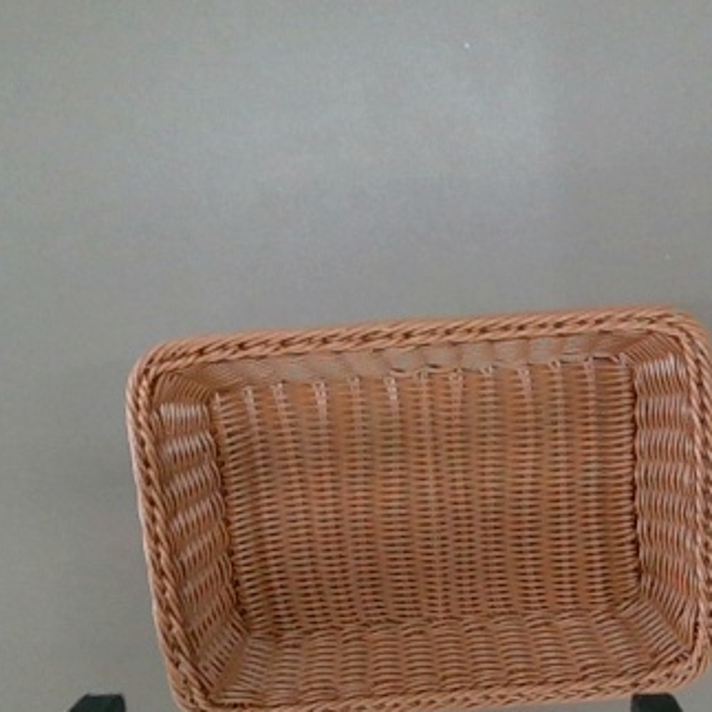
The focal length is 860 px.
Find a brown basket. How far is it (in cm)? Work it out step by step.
Position in the image: (424, 514)
Edge pixels: (414, 322), (445, 709)
Apparent size = √((445 − 414)² + (709 − 322)²) = 388 px
Real size ≈ 24.1 cm
Distance = focal length × real size / apparent size = 860 × 24.1 / 388 = 53.4 cm
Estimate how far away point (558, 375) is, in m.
0.555
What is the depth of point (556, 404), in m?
0.559
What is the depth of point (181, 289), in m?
0.540
